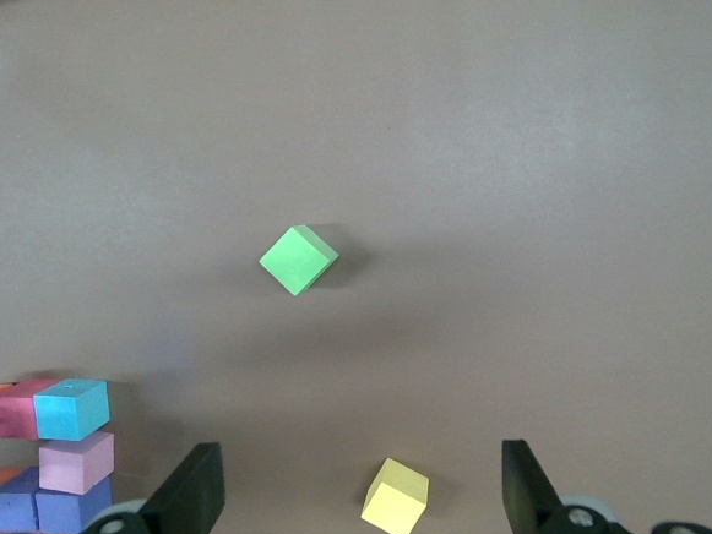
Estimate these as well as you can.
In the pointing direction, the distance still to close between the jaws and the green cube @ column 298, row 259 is fifteen inches.
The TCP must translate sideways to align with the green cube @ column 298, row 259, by four inches to the left.
